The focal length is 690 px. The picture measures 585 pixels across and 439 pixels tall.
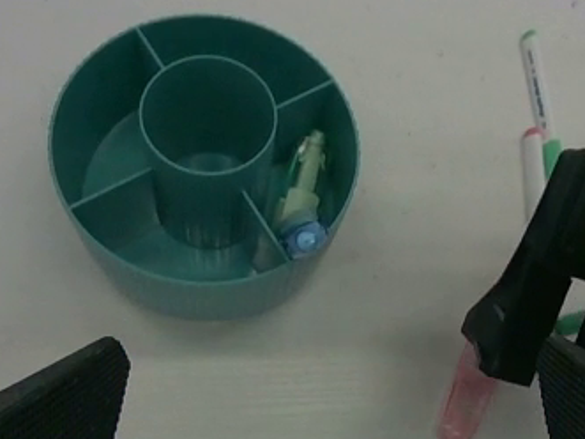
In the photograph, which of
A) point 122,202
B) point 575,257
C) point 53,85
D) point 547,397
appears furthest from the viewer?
point 53,85

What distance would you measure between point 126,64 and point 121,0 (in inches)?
4.93

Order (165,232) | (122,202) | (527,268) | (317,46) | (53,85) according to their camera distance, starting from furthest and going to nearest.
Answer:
(317,46)
(53,85)
(165,232)
(122,202)
(527,268)

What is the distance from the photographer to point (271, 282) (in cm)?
33.4

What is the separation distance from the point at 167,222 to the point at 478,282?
0.194 meters

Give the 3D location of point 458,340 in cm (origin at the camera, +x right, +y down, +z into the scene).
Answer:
(10.2, 7.4, 41.1)

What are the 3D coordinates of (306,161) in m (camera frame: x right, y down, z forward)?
(0.009, -0.031, 0.383)

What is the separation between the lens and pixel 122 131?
0.416 metres

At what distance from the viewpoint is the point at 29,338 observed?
391 mm

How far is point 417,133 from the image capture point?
1.530ft

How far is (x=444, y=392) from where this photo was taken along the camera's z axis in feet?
1.305

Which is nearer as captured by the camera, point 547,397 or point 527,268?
point 547,397

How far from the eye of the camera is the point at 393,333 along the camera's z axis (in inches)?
16.13

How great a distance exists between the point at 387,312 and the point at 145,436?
0.156 meters

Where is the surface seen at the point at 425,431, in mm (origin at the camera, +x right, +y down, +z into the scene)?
(77, 123, 388)

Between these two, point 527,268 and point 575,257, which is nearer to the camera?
point 575,257

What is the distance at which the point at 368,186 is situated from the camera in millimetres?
447

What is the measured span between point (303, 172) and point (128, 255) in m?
0.106

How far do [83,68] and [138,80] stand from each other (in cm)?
4.7

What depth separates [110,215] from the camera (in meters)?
0.348

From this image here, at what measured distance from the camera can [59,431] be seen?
0.393 feet

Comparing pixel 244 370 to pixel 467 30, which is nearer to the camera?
pixel 244 370

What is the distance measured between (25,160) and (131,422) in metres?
0.171
